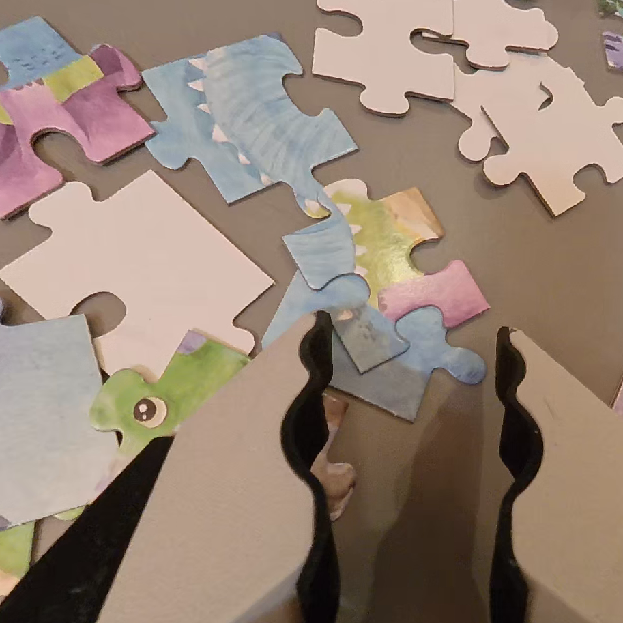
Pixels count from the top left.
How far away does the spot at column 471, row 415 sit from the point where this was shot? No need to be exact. 15 cm
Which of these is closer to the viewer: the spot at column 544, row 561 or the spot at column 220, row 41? The spot at column 544, row 561
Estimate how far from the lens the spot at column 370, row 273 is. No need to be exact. 16 cm
